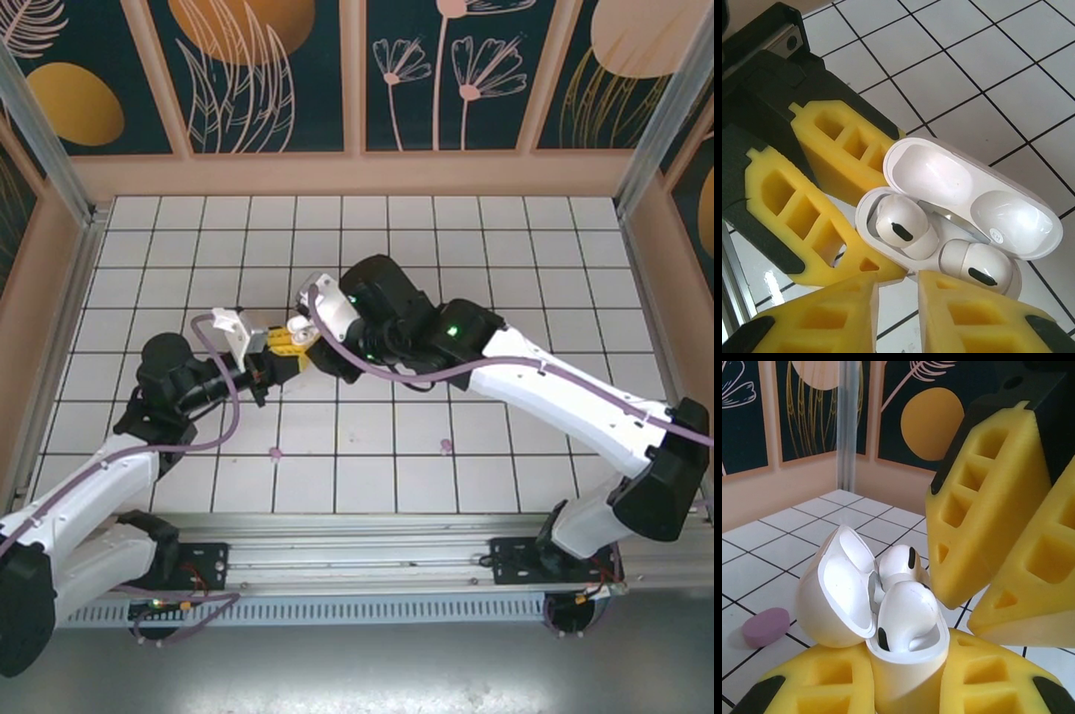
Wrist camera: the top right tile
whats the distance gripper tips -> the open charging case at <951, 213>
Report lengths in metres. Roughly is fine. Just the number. 0.03
